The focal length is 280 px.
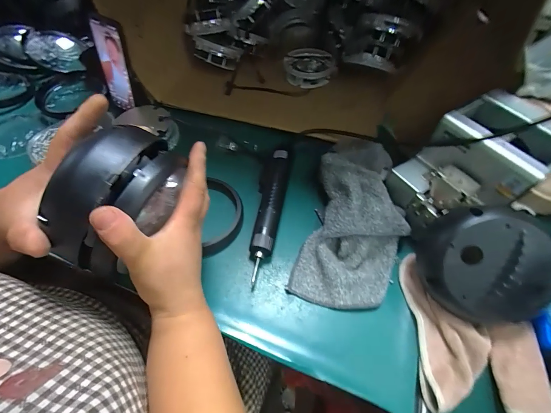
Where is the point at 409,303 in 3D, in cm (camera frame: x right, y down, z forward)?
(17.1, 12.6, 36.4)

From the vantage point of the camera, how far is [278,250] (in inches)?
16.17

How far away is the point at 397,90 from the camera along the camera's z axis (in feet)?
1.925

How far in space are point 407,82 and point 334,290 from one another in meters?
0.445

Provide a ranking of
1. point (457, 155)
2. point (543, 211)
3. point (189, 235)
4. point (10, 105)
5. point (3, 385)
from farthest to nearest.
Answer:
point (10, 105)
point (543, 211)
point (457, 155)
point (189, 235)
point (3, 385)

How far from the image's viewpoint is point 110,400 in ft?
0.568

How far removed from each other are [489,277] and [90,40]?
0.903 meters

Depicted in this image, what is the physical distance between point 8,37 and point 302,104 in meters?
0.683

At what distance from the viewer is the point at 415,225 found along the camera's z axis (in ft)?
1.300

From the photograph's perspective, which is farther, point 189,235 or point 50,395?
point 189,235

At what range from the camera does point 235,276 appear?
0.380 meters

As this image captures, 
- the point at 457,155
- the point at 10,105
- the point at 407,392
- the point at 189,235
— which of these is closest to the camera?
the point at 189,235

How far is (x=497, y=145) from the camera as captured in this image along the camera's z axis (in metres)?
0.328

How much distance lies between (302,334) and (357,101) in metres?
0.521

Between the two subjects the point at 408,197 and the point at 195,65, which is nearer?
the point at 408,197

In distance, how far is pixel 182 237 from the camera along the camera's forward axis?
24.4cm

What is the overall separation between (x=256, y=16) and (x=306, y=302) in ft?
1.940

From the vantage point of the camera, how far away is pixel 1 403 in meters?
0.154

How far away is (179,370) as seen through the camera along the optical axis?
22.4cm

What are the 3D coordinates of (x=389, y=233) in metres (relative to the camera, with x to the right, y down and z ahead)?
(0.148, 0.036, 0.371)

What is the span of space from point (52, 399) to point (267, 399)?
926mm

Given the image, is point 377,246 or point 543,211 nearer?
point 377,246

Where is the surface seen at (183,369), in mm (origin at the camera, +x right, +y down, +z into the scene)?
(-75, 133, 224)
